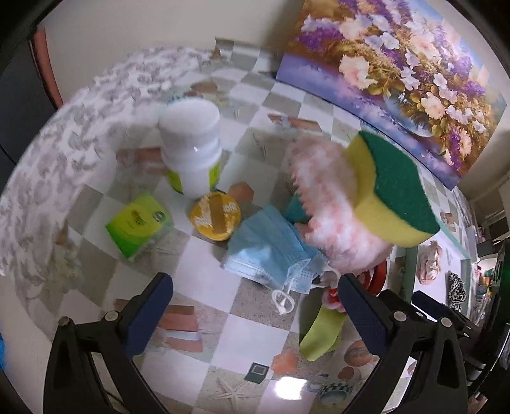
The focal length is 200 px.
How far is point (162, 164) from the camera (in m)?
0.23
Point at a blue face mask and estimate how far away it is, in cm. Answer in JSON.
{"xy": [268, 252], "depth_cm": 16.5}
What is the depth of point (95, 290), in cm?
15.6
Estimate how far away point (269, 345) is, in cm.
17.3
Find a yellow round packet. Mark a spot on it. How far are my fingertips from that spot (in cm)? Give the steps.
Where the fingertips would meet: pixel (253, 269), depth ~ 13.1 cm
Yellow round packet: pixel (215, 216), depth ~ 19.7 cm
Forward = object depth - fingertip depth = 19.7 - 13.1 = 6.6 cm
Right of the fingertips ~ -3.9 cm
Down from the fingertips ~ -3.7 cm
Total distance = sqrt(forward**2 + right**2 + down**2) = sqrt(6.6**2 + (-3.9)**2 + (-3.7)**2) = 8.5 cm
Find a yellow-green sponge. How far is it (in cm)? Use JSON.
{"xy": [392, 204], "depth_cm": 9.7}
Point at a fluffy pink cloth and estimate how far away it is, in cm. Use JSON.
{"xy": [323, 174], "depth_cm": 14.0}
